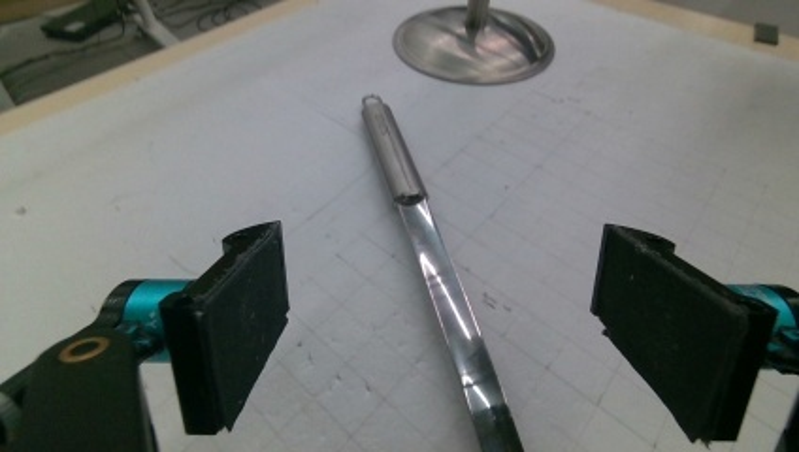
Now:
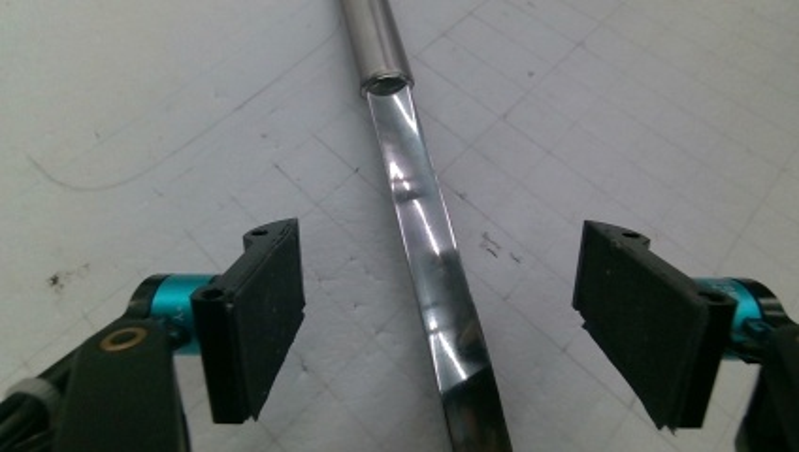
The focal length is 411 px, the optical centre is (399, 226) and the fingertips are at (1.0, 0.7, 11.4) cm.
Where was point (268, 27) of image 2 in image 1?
[325, 165]
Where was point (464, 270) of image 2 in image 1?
[475, 319]
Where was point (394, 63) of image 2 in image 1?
[414, 185]
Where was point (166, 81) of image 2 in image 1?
[258, 203]
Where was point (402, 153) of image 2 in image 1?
[425, 242]
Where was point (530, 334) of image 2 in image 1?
[523, 359]
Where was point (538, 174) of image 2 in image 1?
[517, 252]
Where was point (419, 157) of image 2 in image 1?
[436, 244]
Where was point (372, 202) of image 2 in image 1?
[405, 276]
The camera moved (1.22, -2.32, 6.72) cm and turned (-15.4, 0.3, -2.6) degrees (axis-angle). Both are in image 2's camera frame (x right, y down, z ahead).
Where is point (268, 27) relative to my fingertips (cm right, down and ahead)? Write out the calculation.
In image 1: (325, 165)
Lens distortion: small
Corrected for the turn = (325, 165) rotated by (15.4, -0.3, 2.6) degrees = (322, 40)
Parallax in x = 322 - 268 = 54 px
Pixels from centre = 322 - 399 = -77 px
Depth = (focal length × move right - pixels from centre × move ahead) / parallax = (411 × 1.22 - (-77) × 6.72) / 54 = (501.42 - (-517.44)) / 54 = 1018.86 / 54 = 18.9 cm
Right of the camera = (x - centre x) × depth / focal length = (268 - 399) × 18.9 / 411 = -6.0 cm
Down from the camera = (y - centre y) × depth / focal length = (27 - 226) × 18.9 / 411 = -9.2 cm
From the fingertips = (right, down, depth) - fingertips = (-6.0, -9.2, 18.9) - (1.0, 0.7, 11.4) = (-7.0, -9.9, 7.5) cm
Between the fingers? no
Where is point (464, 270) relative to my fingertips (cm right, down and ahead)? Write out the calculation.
In image 1: (475, 319)
Lens distortion: small
Corrected for the turn = (475, 319) rotated by (15.4, -0.3, 2.6) degrees = (469, 210)
Parallax in y = 210 - 270 = -60 px
Pixels from centre = 210 - 226 = -16 px
Depth = (focal length × move down - pixels from centre × move ahead) / parallax = (411 × (-2.32) - (-16) × 6.72) / (-60) = (-953.52 - (-107.52)) / (-60) = -846 / (-60) = 14.1 cm
Right of the camera = (x - centre x) × depth / focal length = (464 - 399) × 14.1 / 411 = 2.2 cm
Down from the camera = (y - centre y) × depth / focal length = (270 - 226) × 14.1 / 411 = 1.5 cm
From the fingertips = (right, down, depth) - fingertips = (2.2, 1.5, 14.1) - (1.0, 0.7, 11.4) = (1.2, 0.8, 2.7) cm
Between the fingers? no
